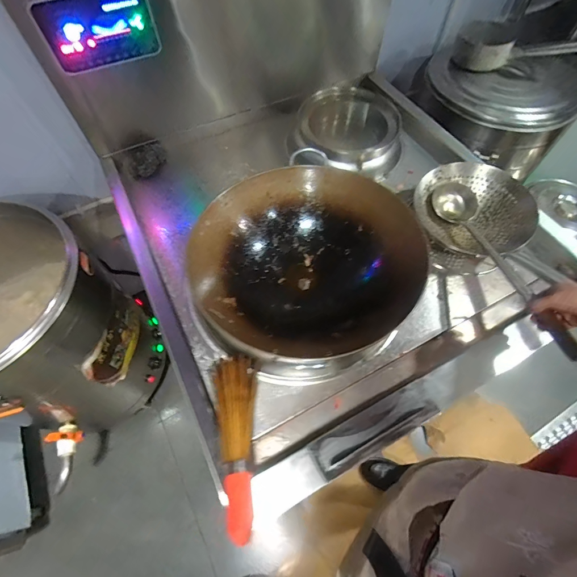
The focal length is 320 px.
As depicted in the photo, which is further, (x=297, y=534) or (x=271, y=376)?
(x=297, y=534)

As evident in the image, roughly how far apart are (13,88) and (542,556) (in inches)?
50.63

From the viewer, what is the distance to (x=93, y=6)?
0.711 metres

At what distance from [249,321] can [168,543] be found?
1.081 meters

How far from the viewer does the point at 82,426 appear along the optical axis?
1279 millimetres

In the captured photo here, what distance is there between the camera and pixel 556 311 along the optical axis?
0.563 meters

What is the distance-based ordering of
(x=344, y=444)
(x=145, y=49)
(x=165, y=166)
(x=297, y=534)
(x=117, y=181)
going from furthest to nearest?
1. (x=297, y=534)
2. (x=165, y=166)
3. (x=117, y=181)
4. (x=145, y=49)
5. (x=344, y=444)

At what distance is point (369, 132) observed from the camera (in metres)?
1.078

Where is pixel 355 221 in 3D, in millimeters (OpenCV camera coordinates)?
(168, -169, 813)

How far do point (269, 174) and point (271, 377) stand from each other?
1.589ft

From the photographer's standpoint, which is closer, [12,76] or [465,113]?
[12,76]

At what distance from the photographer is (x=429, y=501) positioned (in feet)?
1.342

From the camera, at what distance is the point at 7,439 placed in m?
1.143

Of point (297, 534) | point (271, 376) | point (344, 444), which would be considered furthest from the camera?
point (297, 534)

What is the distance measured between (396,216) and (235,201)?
1.248 feet

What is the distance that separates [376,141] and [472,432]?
1220 mm

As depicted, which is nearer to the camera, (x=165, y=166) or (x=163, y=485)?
(x=165, y=166)

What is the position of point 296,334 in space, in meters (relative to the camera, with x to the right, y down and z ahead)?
(0.017, 0.097, 0.684)

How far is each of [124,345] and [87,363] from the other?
0.152 meters

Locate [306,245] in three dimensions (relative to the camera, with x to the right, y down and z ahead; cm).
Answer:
(4.9, -11.5, 85.5)

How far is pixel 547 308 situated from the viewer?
0.565 meters

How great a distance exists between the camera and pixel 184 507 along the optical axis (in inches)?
47.90

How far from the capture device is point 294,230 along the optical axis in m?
0.853
